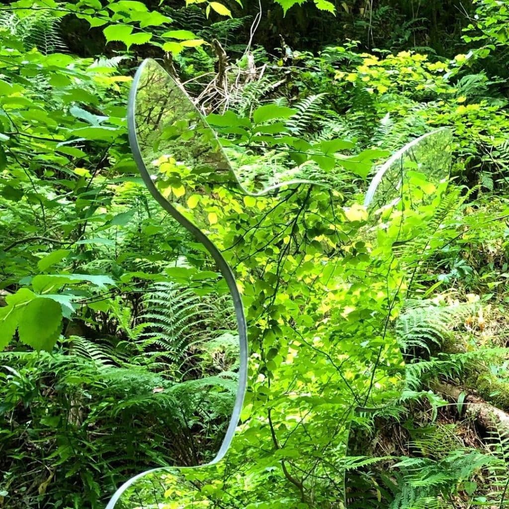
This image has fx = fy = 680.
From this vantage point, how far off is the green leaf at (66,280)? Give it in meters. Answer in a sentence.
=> The camera sees the green leaf at (66,280) at a depth of 1.32 m.
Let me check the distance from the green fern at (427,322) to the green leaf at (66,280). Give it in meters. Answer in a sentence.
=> Measured in 3D, the distance from the green fern at (427,322) to the green leaf at (66,280) is 1.92 m.
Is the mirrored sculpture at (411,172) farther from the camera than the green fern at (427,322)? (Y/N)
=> N
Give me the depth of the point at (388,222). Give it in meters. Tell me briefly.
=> The point at (388,222) is at a depth of 1.72 m.
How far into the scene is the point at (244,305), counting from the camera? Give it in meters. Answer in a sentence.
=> The range from the camera to the point at (244,305) is 1.49 m.
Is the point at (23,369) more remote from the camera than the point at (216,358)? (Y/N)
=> N
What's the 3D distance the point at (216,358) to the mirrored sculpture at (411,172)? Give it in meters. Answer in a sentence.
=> The distance separating the point at (216,358) and the mirrored sculpture at (411,172) is roughly 1.40 m.
